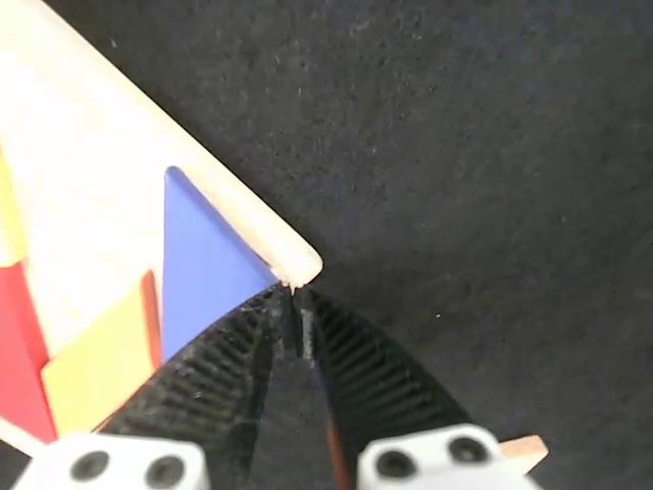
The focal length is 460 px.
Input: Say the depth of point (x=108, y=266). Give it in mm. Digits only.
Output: 134
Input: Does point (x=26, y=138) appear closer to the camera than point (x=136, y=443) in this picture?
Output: no
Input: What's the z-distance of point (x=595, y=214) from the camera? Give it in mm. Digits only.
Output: 133
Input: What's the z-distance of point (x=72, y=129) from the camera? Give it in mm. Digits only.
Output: 118
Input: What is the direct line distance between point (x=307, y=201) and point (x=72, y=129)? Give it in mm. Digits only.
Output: 63
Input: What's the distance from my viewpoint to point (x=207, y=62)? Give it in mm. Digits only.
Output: 116
